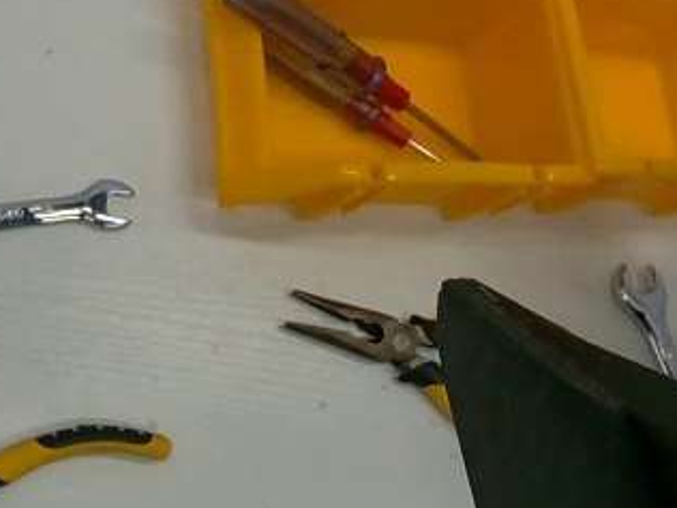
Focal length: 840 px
1. Tell me if pixel column 472, row 324 is beyond 50 mm from the camera.
yes
2. How far does pixel column 472, row 324 sit from pixel column 7, row 348?
282 mm
3. Find the depth of pixel column 311, row 71.
424 mm
4. Between pixel column 532, row 65 and pixel column 333, row 48, how far is it?
109 mm
